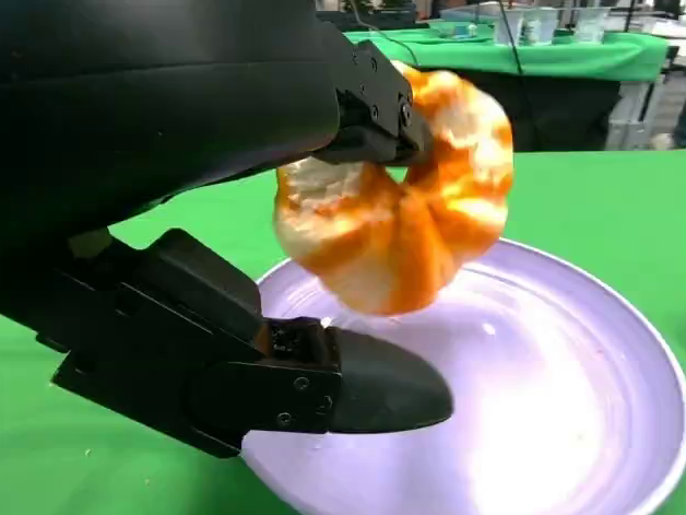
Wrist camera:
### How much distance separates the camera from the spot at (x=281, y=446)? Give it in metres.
Looks like 0.162 metres.

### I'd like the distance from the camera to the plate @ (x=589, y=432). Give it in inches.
6.6 inches.

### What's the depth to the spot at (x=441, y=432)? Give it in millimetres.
Looks like 175 millimetres.

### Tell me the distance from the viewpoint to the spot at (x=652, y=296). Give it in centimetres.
I'd say 24.9 centimetres.

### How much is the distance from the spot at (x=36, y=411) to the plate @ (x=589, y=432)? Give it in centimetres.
Approximately 24.0 centimetres.

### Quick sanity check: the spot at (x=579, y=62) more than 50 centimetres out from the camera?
yes

